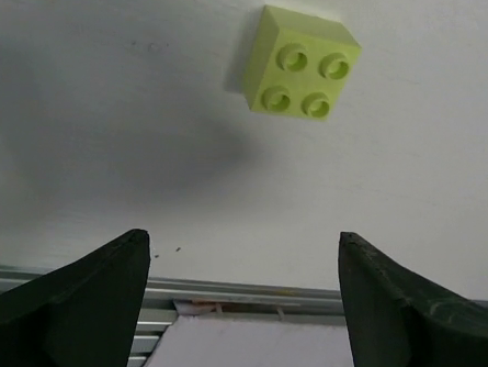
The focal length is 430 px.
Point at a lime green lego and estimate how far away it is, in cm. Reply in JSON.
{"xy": [305, 55], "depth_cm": 14.2}
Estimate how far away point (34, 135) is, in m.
0.161
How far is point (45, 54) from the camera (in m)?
0.141
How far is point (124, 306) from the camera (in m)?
0.124
